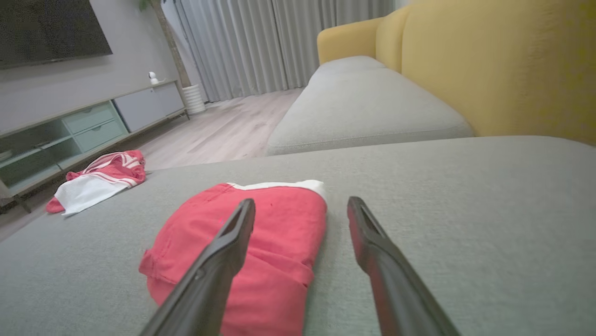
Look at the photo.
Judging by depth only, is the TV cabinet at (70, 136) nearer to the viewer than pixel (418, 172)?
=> No
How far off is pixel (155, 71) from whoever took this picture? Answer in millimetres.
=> 2761mm from the camera.
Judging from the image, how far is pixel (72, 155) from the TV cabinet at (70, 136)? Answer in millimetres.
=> About 163mm, straight-line.
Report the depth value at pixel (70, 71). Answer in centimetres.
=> 188.4cm from the camera.
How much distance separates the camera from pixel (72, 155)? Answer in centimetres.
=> Depth: 174.6cm.
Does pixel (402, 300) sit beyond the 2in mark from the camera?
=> Yes
